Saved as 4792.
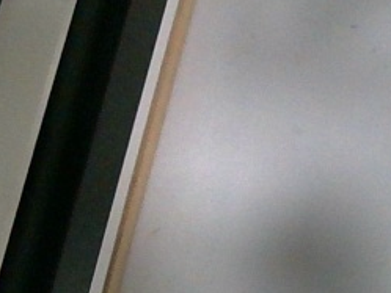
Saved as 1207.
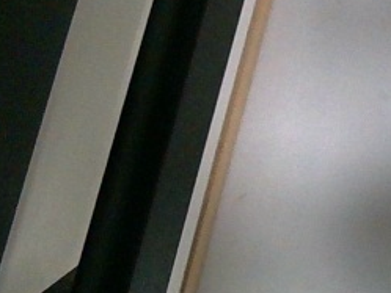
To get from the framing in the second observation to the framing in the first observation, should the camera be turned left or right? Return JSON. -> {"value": "right"}
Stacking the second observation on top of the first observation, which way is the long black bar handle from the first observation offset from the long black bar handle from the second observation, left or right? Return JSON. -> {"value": "left"}
